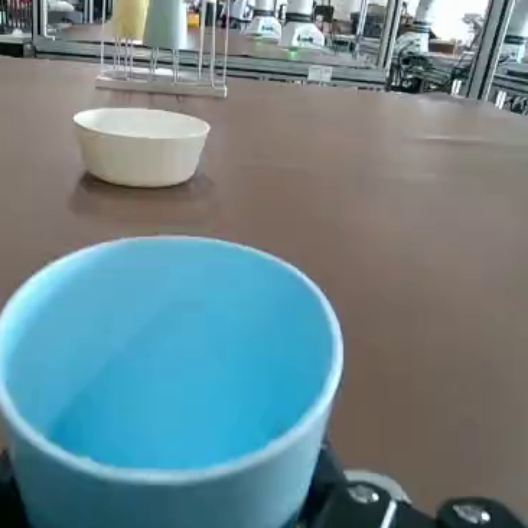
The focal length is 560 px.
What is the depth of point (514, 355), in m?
0.278
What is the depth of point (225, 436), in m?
0.154
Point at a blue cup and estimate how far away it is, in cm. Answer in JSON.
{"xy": [168, 368], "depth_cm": 15.1}
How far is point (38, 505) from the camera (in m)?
0.096
